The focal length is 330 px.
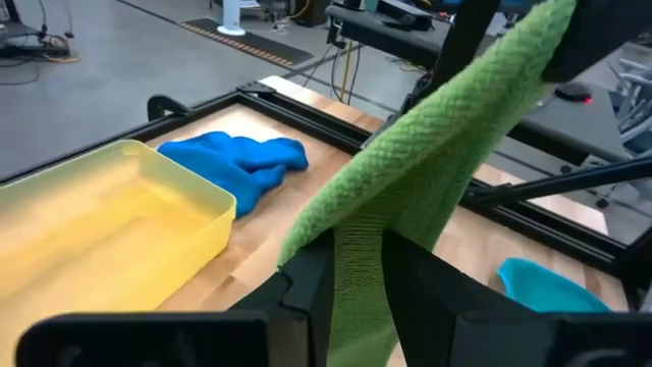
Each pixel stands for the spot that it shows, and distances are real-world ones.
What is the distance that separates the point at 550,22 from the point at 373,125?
63.9 centimetres

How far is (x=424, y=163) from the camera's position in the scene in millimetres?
94

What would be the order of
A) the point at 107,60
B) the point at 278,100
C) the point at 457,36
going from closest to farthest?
the point at 457,36 < the point at 278,100 < the point at 107,60

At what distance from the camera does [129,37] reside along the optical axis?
10.108 ft

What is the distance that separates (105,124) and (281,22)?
290.3 centimetres

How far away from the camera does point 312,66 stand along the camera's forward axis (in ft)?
10.877

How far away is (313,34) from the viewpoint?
4205 mm

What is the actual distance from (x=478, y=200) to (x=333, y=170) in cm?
24.1

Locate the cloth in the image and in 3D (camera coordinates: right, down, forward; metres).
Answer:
(356,253), at (0.009, 0.022, 0.107)

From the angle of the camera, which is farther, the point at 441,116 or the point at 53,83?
the point at 53,83

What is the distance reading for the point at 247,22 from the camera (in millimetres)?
4041

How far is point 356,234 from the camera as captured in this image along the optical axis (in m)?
0.103

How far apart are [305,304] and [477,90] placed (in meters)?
0.063

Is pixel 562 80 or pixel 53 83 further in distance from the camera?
pixel 53 83

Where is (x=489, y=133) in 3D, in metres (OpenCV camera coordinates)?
(0.042, -0.014, 0.086)

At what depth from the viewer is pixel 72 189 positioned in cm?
41.2

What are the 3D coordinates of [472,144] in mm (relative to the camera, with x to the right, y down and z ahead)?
(39, -12, 89)

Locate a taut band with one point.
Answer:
(459, 112)

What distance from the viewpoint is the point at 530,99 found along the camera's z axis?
8.4 cm
